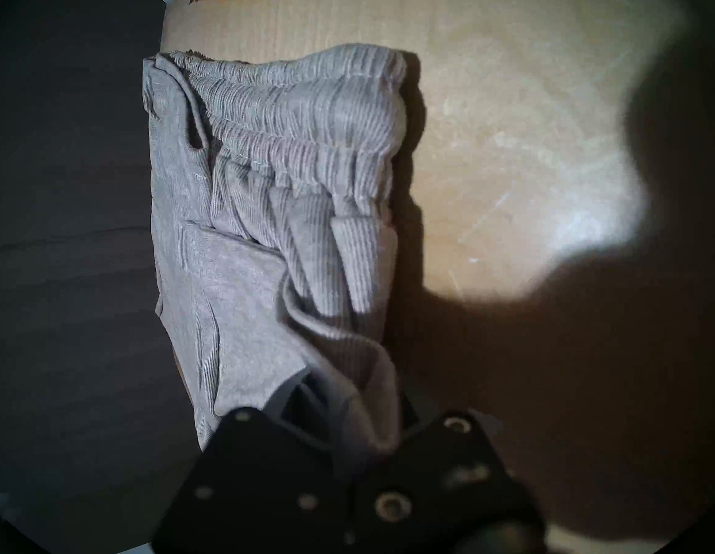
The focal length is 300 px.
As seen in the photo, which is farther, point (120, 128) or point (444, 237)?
point (120, 128)

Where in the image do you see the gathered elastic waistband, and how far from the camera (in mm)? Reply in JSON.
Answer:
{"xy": [302, 144], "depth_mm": 104}

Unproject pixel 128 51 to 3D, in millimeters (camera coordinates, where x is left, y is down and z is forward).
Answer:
(569, -564, 580)

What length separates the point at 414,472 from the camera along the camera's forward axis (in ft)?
0.186

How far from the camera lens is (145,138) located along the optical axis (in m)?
0.744

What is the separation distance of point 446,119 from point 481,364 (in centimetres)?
6.8

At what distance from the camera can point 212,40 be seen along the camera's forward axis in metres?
0.178

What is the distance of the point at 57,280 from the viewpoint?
2.536 ft

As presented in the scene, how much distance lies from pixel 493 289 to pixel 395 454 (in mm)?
47

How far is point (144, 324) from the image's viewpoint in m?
1.070

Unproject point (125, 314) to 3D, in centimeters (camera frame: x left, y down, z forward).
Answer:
(85.6, 14.0, 99.5)

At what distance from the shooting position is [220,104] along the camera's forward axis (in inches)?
6.04

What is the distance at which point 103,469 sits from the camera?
4.505 ft

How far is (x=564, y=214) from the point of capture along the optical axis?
6.1 cm

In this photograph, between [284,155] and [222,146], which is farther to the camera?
[222,146]

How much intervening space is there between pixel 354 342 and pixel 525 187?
0.065 meters

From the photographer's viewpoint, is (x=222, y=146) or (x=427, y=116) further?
(x=222, y=146)

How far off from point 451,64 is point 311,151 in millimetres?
52
